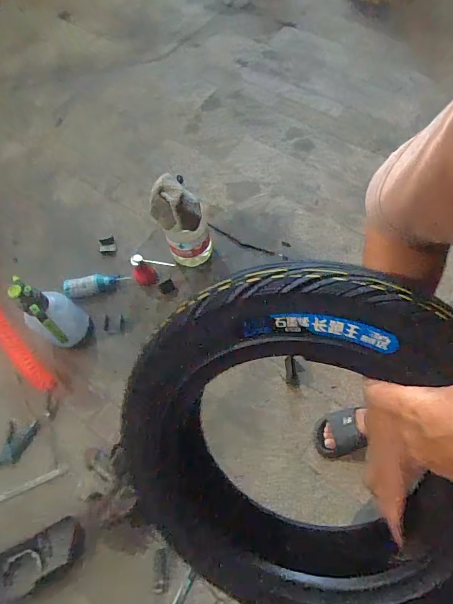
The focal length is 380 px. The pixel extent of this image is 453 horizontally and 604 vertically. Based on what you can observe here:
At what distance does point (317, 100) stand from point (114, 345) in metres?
1.31

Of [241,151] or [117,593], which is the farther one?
[241,151]

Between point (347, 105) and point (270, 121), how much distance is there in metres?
0.36

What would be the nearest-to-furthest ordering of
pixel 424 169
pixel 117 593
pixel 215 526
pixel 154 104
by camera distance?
pixel 424 169
pixel 215 526
pixel 117 593
pixel 154 104

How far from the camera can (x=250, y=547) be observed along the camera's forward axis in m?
0.43

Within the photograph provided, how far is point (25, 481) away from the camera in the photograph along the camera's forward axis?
3.738 ft

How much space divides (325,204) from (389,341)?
120.5 cm

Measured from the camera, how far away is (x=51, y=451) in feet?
3.86

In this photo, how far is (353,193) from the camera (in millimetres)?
1378

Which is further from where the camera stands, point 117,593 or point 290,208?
point 290,208

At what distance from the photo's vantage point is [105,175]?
1.56 metres

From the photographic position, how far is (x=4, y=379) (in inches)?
47.69

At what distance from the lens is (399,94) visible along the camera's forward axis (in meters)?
1.60

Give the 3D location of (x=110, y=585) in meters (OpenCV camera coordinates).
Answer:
(-0.299, 0.734, 1.035)

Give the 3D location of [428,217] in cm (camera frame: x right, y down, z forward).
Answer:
(15.7, -6.7, 28.4)

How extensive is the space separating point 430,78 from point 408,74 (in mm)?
107

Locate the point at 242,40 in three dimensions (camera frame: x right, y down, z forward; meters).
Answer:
(0.073, -1.207, 1.670)

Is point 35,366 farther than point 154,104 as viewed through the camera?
No

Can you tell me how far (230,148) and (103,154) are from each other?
535 millimetres

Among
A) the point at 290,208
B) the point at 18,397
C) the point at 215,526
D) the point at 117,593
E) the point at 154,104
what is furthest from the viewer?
the point at 154,104

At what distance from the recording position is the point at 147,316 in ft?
4.46

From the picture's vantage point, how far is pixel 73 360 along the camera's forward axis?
1248mm

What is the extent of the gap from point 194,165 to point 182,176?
0.07 metres
